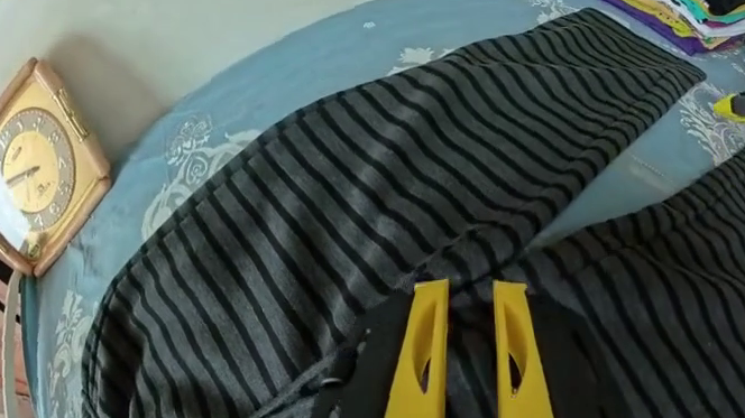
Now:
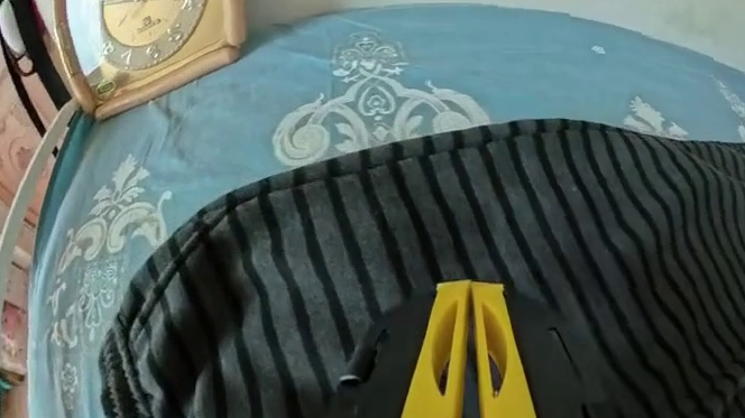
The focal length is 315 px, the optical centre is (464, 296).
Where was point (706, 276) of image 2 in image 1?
[482, 160]
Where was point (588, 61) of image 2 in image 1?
[360, 41]
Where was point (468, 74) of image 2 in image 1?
[255, 112]
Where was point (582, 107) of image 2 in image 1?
[345, 82]
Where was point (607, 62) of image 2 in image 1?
[379, 31]
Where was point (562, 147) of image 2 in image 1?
[308, 130]
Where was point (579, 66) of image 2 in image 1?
[348, 51]
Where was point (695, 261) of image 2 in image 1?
[464, 153]
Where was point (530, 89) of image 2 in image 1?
[302, 95]
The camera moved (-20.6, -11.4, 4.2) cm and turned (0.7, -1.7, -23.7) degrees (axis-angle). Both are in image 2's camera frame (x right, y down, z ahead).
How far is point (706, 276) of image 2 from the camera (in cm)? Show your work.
Match in image 1: (482, 160)
Lens distortion: too large to triangulate
Depth ~ 32.8 cm
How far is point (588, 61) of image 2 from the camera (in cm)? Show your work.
Match in image 1: (360, 41)
Lens distortion: too large to triangulate
Depth ~ 46.1 cm
